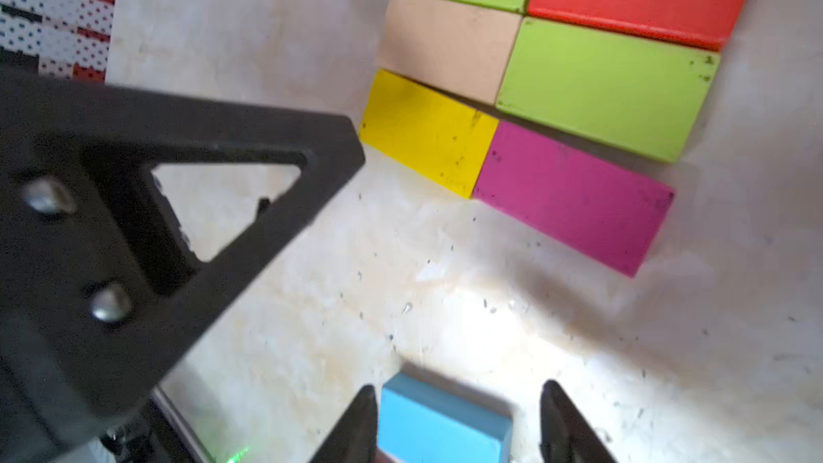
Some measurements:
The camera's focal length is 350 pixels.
Operator: Roughly how long would you say the magenta block at (x=589, y=203) is?
Robot: 5.9 centimeters, roughly.
